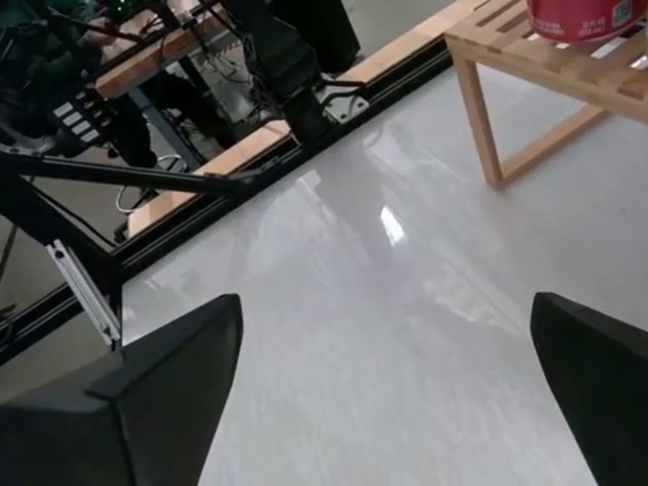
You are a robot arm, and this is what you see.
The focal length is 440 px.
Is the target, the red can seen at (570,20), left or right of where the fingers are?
Right.
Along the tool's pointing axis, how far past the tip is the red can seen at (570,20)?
6.9 in.
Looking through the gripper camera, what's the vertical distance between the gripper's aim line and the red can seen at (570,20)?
Up 3.4 in.
